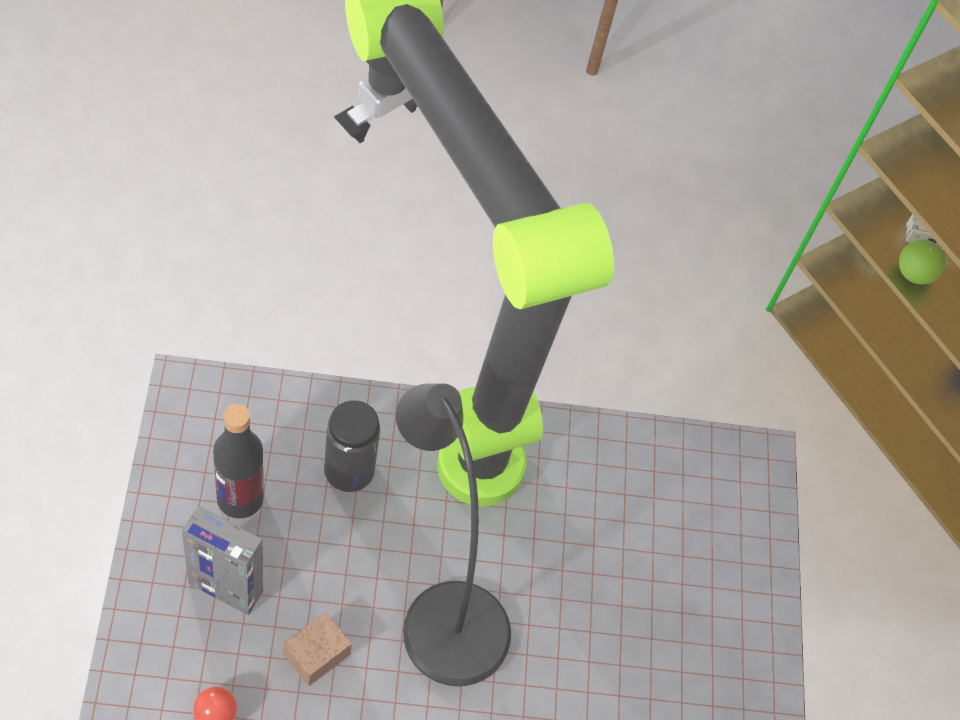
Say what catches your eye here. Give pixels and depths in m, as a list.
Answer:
- box [317, 648]: 1.846 m

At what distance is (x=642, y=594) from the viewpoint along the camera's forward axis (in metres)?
1.977

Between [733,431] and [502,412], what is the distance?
0.439 metres

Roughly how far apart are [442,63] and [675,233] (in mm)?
1669

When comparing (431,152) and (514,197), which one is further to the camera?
(431,152)

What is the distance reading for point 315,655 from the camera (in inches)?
72.51

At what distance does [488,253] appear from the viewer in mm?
3249

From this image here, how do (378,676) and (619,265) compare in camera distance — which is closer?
(378,676)

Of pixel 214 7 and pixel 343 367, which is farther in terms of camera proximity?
pixel 214 7

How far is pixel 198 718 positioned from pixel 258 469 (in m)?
0.303

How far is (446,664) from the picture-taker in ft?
6.170

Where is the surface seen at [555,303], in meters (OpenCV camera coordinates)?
(0.078, -0.058, 1.580)

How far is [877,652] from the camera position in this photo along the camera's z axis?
2.903 m

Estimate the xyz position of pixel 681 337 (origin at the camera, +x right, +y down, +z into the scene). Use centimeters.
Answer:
(42.3, -4.7, 320.2)

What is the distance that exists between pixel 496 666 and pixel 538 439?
0.937 ft

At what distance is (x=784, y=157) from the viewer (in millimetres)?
3476

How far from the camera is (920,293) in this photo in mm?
2849

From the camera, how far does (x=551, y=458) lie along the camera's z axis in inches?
81.05
